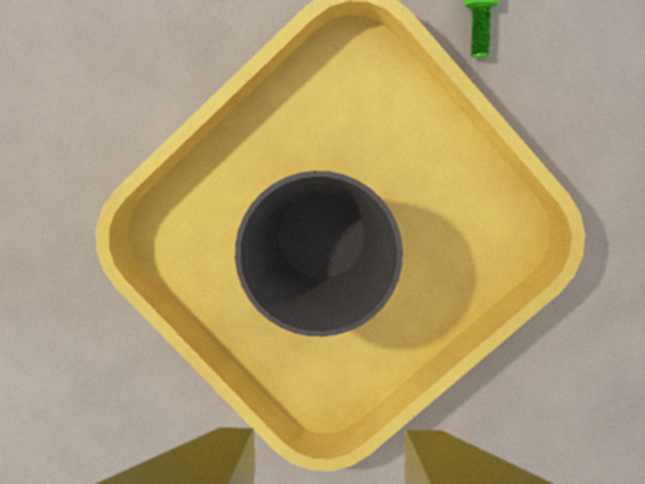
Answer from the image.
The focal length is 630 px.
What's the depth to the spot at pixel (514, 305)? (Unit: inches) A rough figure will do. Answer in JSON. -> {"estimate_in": 15}
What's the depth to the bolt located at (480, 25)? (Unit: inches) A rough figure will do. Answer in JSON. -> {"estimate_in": 15}
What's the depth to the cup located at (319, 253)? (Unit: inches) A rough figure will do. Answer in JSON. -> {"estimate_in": 16}
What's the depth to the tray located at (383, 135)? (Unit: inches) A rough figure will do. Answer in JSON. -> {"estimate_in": 16}
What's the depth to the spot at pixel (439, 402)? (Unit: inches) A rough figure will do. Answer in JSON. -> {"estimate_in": 17}
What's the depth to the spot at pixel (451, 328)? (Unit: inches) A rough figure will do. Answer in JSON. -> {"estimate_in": 16}
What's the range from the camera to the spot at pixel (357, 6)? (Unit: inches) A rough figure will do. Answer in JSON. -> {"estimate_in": 14}
